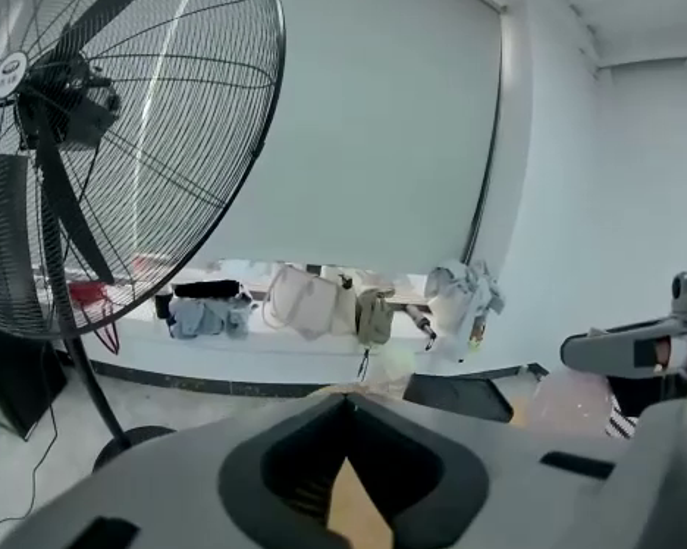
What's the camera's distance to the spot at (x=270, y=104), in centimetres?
27.1
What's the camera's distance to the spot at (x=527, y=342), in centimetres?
128.9
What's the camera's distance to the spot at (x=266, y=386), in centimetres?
91.6
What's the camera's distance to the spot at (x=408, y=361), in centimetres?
41.9
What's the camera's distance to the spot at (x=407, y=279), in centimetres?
143.0
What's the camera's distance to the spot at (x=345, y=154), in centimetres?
91.0
